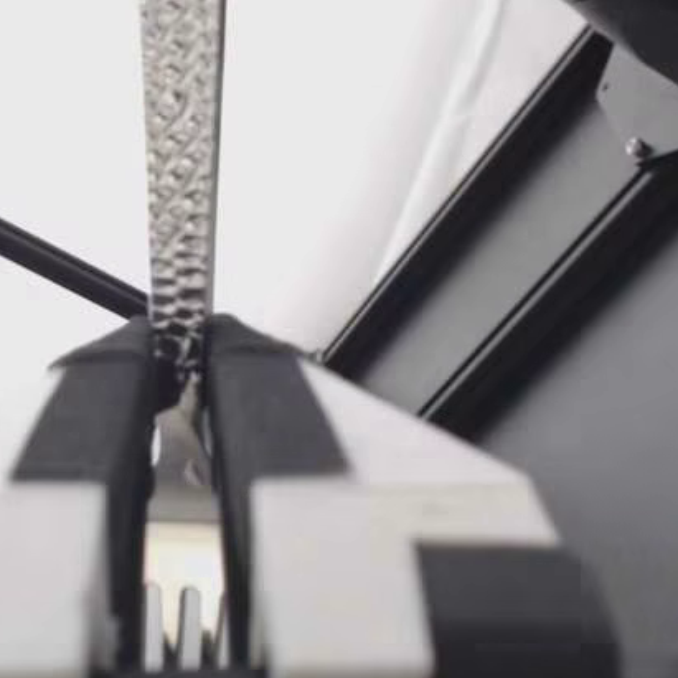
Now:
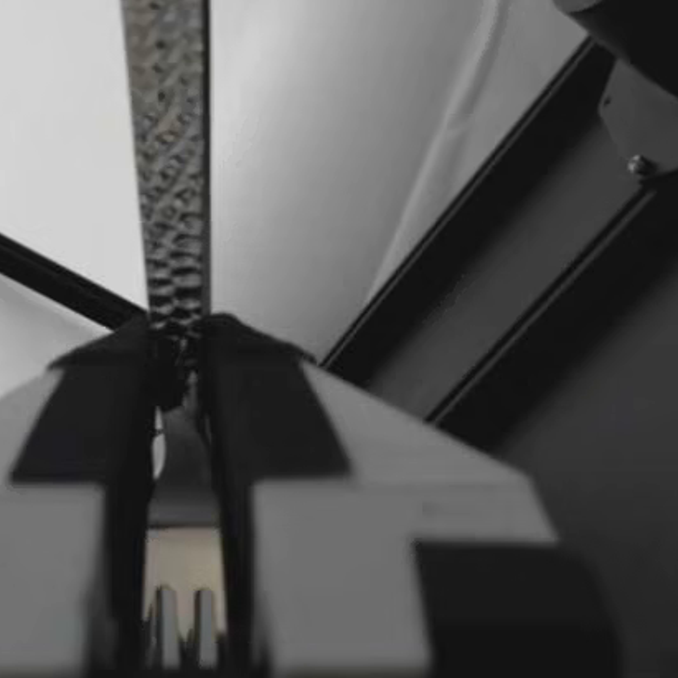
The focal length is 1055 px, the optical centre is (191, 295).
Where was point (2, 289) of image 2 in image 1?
[12, 277]
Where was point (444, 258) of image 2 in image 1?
[447, 243]
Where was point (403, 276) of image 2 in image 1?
[407, 261]
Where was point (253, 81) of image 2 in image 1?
[258, 71]
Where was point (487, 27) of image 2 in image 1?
[489, 16]
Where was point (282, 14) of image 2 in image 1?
[286, 4]
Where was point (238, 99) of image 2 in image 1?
[243, 89]
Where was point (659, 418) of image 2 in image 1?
[656, 392]
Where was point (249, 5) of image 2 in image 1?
out of view
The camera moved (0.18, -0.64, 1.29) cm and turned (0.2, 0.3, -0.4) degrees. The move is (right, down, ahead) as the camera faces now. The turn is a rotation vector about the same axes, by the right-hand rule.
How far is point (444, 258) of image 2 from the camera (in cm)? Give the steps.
Match in image 1: (447, 243)
Lens distortion: small
Without the rotation = (447, 243) rotated by (-0.2, -0.3, 0.4) degrees = (441, 249)
Parallax in y = 249 - 258 = -9 px, too small to triangulate
Depth ≈ 71.2 cm
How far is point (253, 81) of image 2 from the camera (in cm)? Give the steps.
Match in image 1: (258, 71)
Lens distortion: small
Without the rotation = (258, 71) rotated by (-0.2, -0.3, 0.4) degrees = (254, 75)
Parallax in y = 75 - 81 = -6 px, too small to triangulate
Depth ≈ 85.5 cm
